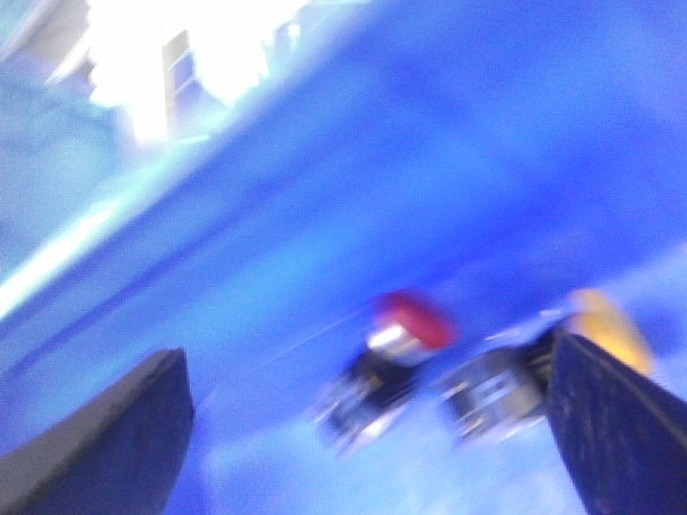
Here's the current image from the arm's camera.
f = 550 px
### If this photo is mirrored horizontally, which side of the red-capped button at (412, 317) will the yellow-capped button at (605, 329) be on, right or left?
Left

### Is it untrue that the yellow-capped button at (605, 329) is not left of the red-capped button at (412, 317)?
No

